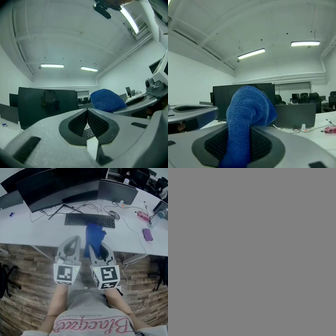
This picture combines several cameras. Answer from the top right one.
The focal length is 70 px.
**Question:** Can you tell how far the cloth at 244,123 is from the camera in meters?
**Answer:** 0.08

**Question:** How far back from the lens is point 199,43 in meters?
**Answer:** 2.10

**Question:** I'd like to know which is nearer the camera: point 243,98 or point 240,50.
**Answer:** point 243,98

